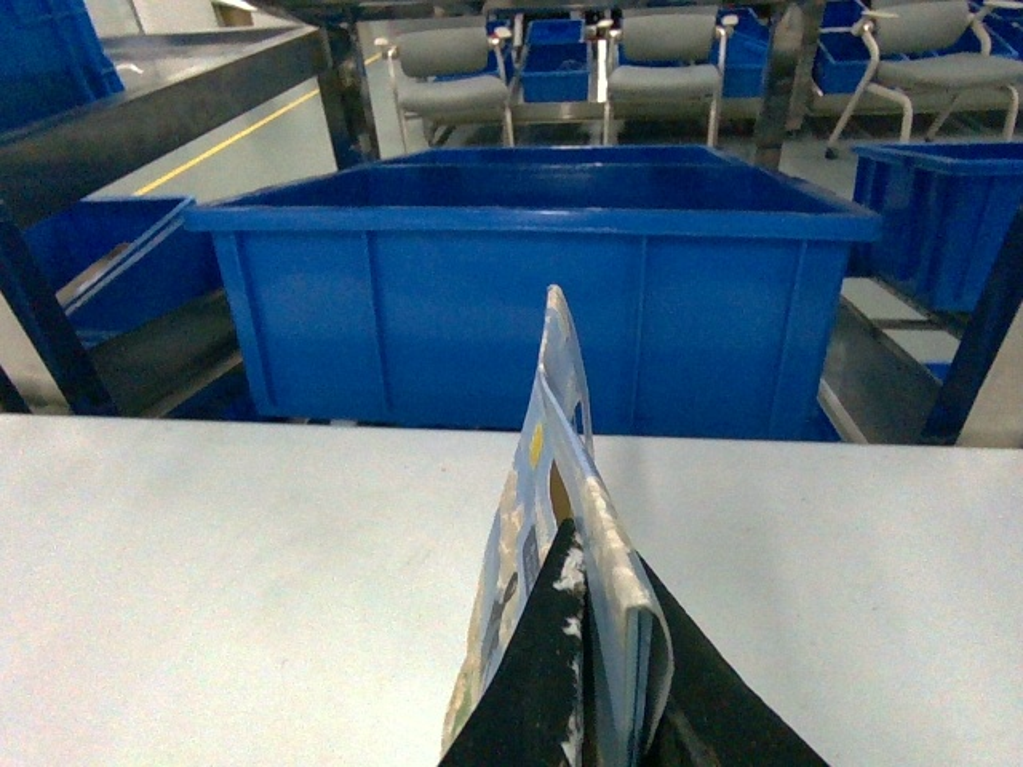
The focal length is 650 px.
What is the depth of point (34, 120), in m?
0.58
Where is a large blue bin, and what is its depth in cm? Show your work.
Location: (386, 283)
Edge pixels: (224, 274), (837, 296)
Size in the image = √((837 - 224)² + (296 - 274)²) = 613 px
Physical size ≈ 43.6 cm
Depth = focal length · physical size / size in the image = 650 · 43.6 / 613 = 46.2 cm
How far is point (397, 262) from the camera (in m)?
0.45
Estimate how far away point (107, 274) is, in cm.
105.1
